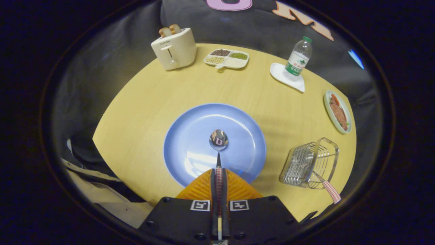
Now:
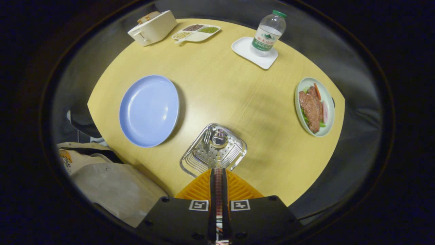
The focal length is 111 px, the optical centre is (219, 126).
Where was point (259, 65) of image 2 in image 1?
[298, 89]
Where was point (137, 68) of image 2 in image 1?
[169, 95]
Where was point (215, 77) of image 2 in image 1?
[274, 103]
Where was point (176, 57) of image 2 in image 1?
[223, 84]
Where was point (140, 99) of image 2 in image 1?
[195, 132]
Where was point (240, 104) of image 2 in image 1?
[302, 124]
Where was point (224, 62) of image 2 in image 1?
[273, 89]
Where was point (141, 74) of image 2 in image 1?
[181, 102]
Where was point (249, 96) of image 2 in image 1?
[304, 116]
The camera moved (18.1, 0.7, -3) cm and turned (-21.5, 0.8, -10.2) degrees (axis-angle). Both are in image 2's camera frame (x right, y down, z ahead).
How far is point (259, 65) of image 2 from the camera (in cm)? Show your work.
Same point in image 1: (298, 89)
Lens distortion: too large to triangulate
Depth ≈ 25.8 cm
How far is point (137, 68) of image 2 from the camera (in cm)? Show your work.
Same point in image 1: (169, 95)
Lens distortion: too large to triangulate
Depth ≈ 27.2 cm
